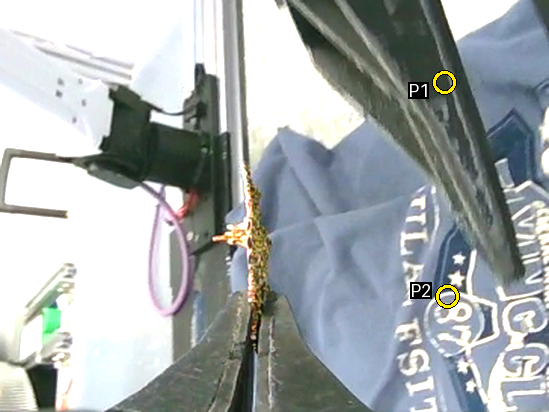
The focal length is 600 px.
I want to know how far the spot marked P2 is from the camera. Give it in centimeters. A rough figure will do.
33
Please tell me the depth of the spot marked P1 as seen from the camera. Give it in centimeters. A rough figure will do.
10
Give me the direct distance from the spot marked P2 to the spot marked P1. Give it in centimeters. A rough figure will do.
25
